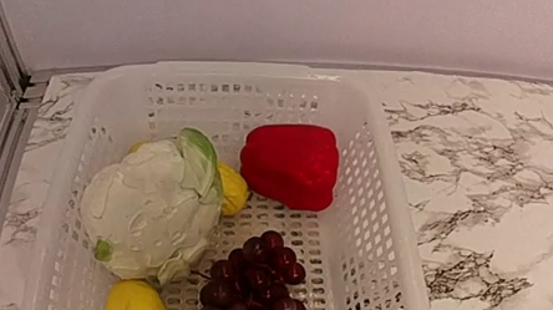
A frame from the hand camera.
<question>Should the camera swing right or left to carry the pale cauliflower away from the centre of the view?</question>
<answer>right</answer>
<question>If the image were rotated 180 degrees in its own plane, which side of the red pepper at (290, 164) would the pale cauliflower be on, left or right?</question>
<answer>right</answer>
